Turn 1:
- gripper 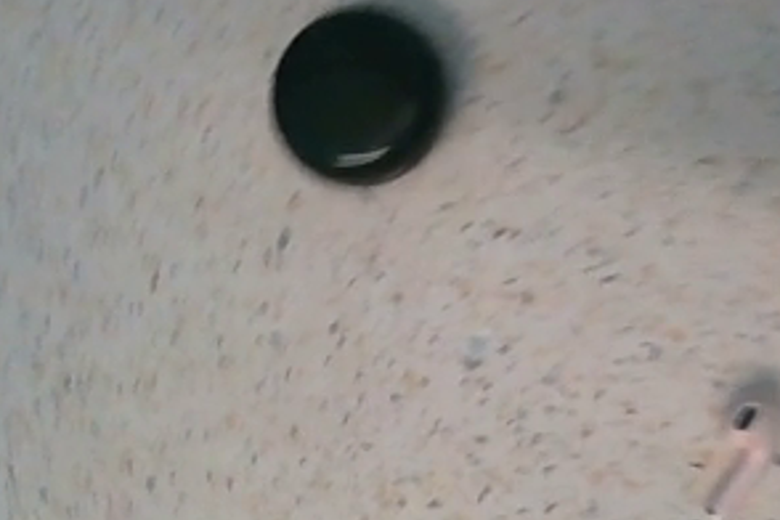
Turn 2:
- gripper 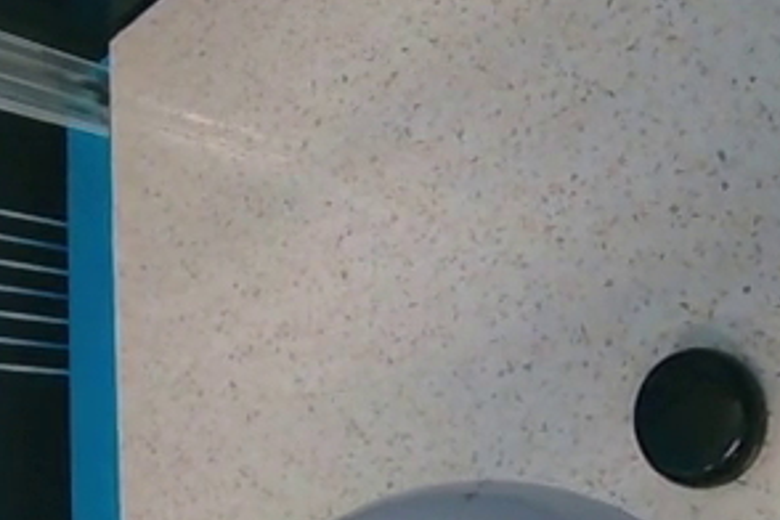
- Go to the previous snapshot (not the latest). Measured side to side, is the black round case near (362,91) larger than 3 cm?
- Yes
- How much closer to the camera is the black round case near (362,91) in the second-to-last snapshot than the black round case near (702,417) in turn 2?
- 8.6 cm
